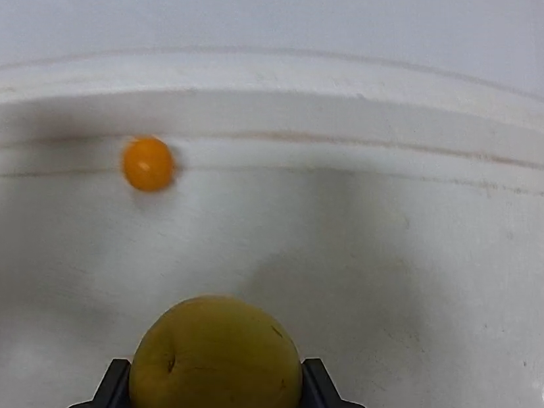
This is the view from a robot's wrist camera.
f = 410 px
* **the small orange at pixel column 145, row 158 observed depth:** 23.1 cm
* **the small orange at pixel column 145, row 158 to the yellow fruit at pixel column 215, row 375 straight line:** 16.7 cm
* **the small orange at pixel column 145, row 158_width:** 3.1 cm
